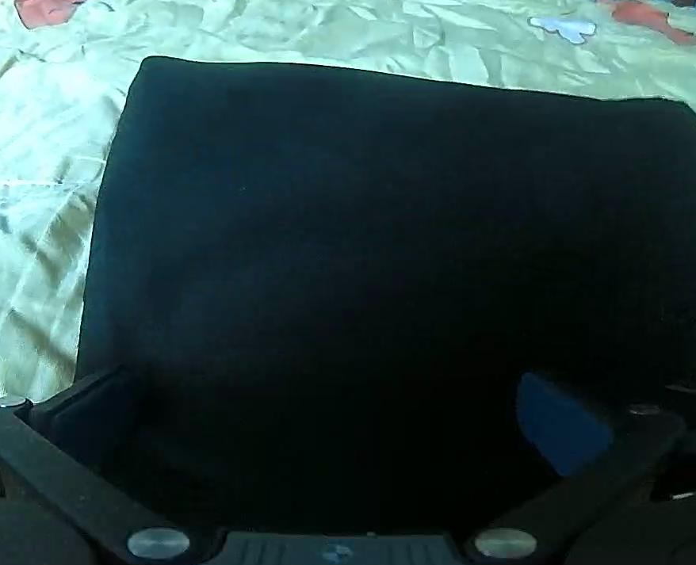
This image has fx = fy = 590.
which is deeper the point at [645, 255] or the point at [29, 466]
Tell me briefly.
I think the point at [645, 255].
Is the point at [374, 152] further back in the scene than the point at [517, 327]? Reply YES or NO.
YES
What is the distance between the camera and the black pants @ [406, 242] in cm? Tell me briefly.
It's about 18.1 centimetres away.
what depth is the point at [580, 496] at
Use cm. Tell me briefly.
I'd say 7.3 centimetres.
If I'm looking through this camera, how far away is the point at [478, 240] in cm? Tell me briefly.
Maybe 18.4 centimetres.
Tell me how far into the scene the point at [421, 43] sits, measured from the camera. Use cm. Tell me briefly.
It's roughly 37.3 centimetres from the lens.
